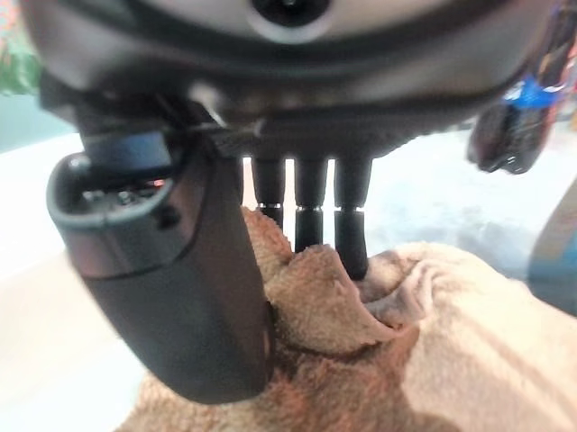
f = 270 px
1. Figure out whether the point at (208,381) or the point at (444,323) is nearer the camera.
A. the point at (208,381)
B. the point at (444,323)
A
2. What depth would a depth sensor at the camera report for the point at (99,298)?
A. 2.3 cm
B. 6.1 cm
C. 3.7 cm
B
3. What is the distance between the camera and the point at (343,313)?
A. 9.7 cm
B. 4.6 cm
A
4. How far apart, point to point, are the point at (463,364) and the point at (444,323)?
A. 1.6 cm
B. 3.4 cm
A
5. Depth of the point at (463,364) from the viewer?
A. 11.0 cm
B. 20.6 cm
C. 38.7 cm
A
6. So how far is the point at (208,381) from the point at (99,298)?
A. 4.1 cm
B. 2.2 cm
A
7. Distance from the point at (417,418) to the point at (434,388)?
1.3 cm.
8. Give the depth of the point at (434,388) relative to the camera.
A. 7.2 cm
B. 10.8 cm
B
